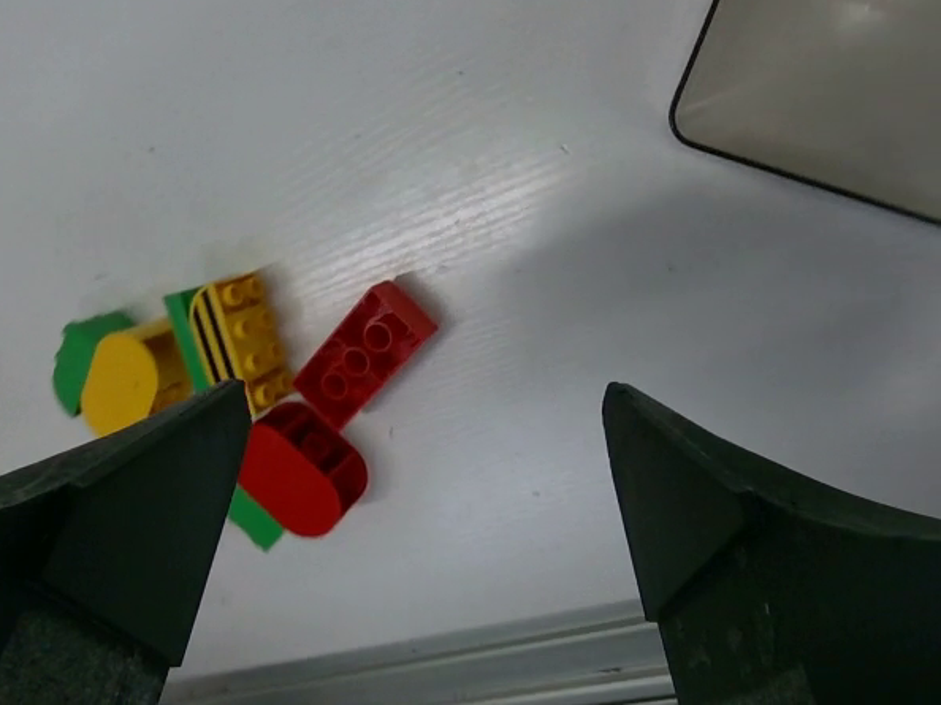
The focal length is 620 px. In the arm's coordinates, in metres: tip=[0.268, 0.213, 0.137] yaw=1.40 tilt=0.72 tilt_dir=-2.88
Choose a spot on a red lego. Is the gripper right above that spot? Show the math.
Red lego: pixel (387, 325)
Where the gripper would land: (537, 304)
Offset right in the picture ≈ -0.057 m
Offset up in the picture ≈ -0.008 m
Picture right, in the arm's axes = (cos(yaw), sin(yaw)) = (cos(1.40), sin(1.40)) = (0.170, 0.985)
Picture up, in the arm's axes = (-sin(yaw), cos(yaw)) = (-0.985, 0.170)
Move = offset right × picture right + offset up × picture up = -0.057 × (0.170, 0.985) + (-0.008) × (-0.985, 0.170) = (-0.002, -0.058) m
Goal = tip + move = (0.268, 0.213) + (-0.002, -0.058) = (0.266, 0.155) m
Distance to move = √((-0.002)² + (-0.058)²) = 0.058 m
Lined up (within 0.02 m)? 0.058 ≥ 0.02, so no
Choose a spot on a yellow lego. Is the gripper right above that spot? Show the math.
Yellow lego: pixel (232, 316)
Where the gripper would land: (537, 304)
Offset right in the picture ≈ -0.130 m
Offset up in the picture ≈ -0.008 m
Picture right, in the arm's axes = (cos(yaw), sin(yaw)) = (cos(1.40), sin(1.40)) = (0.170, 0.985)
Picture up, in the arm's axes = (-sin(yaw), cos(yaw)) = (-0.985, 0.170)
Move = offset right × picture right + offset up × picture up = -0.130 × (0.170, 0.985) + (-0.008) × (-0.985, 0.170) = (-0.014, -0.129) m
Goal = tip + move = (0.268, 0.213) + (-0.014, -0.129) = (0.254, 0.084) m
Distance to move = √((-0.014)² + (-0.129)²) = 0.130 m
Lined up (within 0.02 m)? 0.130 ≥ 0.02, so no
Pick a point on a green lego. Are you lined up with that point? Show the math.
Green lego: pixel (80, 336)
Where the gripper would land: (537, 304)
Offset right in the picture ≈ -0.215 m
Offset up in the picture ≈ -0.024 m
Picture right, in the arm's axes = (cos(yaw), sin(yaw)) = (cos(1.40), sin(1.40)) = (0.170, 0.985)
Picture up, in the arm's axes = (-sin(yaw), cos(yaw)) = (-0.985, 0.170)
Move = offset right × picture right + offset up × picture up = -0.215 × (0.170, 0.985) + (-0.024) × (-0.985, 0.170) = (-0.013, -0.216) m
Goal = tip + move = (0.268, 0.213) + (-0.013, -0.216) = (0.255, -0.003) m
Distance to move = √((-0.013)² + (-0.216)²) = 0.216 m
Lined up (within 0.02 m)? 0.216 ≥ 0.02, so no
